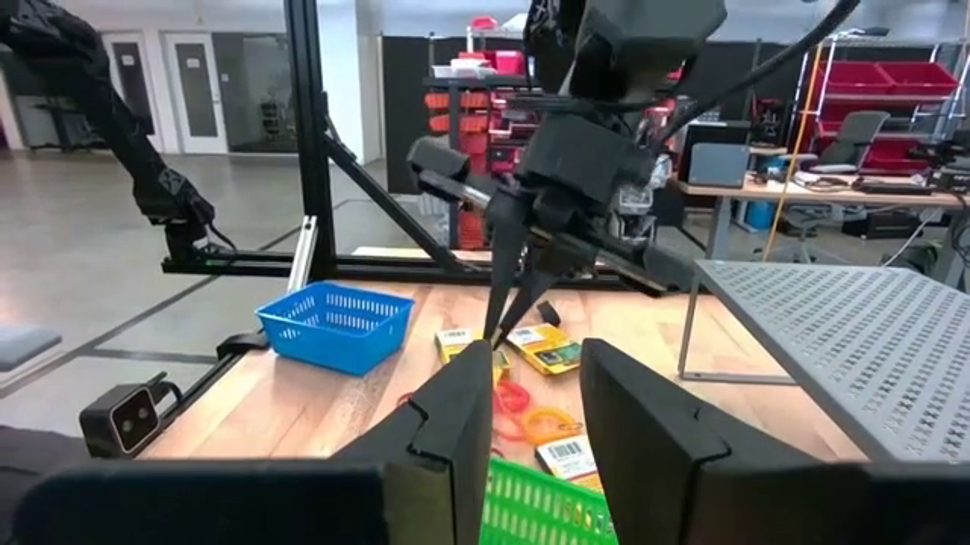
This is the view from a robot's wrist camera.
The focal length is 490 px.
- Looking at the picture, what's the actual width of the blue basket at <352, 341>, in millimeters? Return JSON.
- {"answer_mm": 168}
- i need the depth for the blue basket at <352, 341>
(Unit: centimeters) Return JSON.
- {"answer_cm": 51.0}
